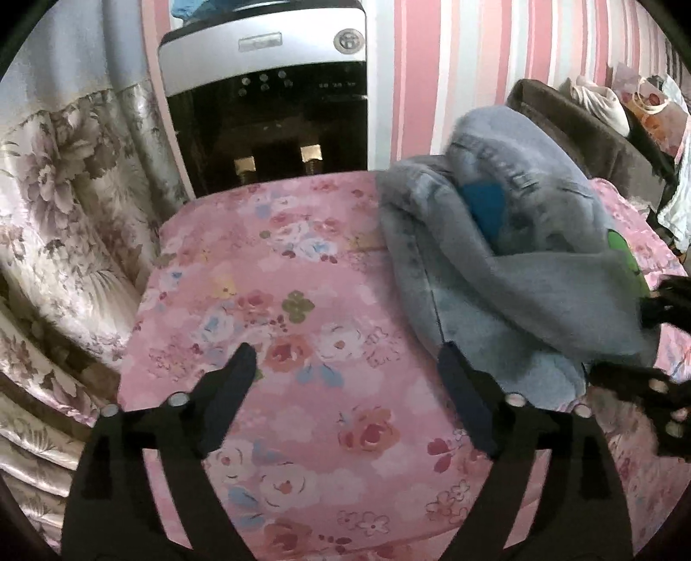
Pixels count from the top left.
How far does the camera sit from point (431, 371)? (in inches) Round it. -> 7
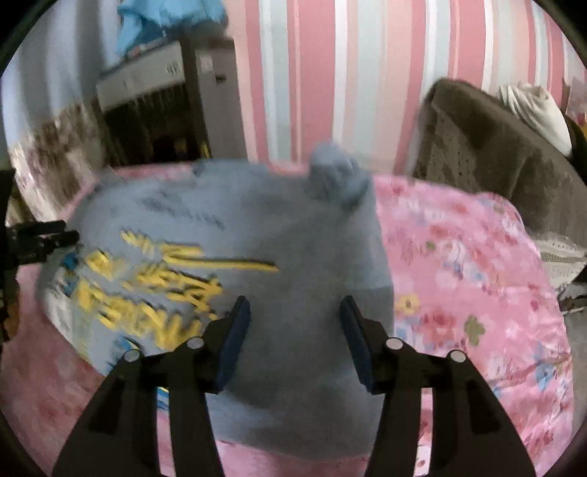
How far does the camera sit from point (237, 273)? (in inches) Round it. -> 6
